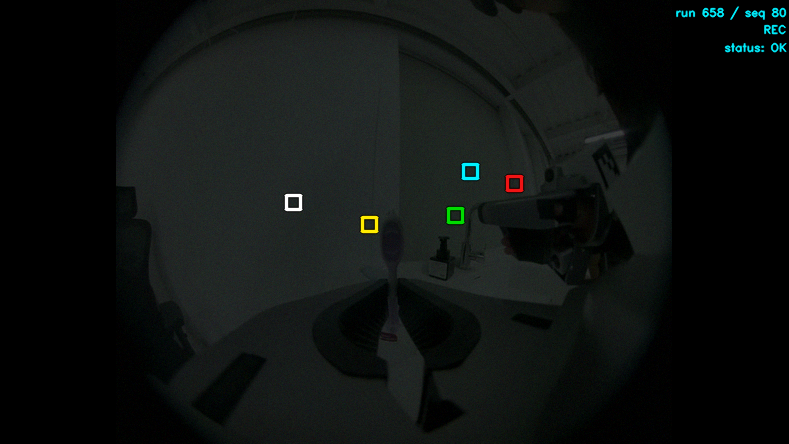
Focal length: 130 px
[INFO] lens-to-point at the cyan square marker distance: 0.870 m
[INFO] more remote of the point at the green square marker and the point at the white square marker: The point at the green square marker
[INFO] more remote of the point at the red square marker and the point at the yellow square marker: The point at the red square marker
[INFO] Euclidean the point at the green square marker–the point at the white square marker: 0.839 m
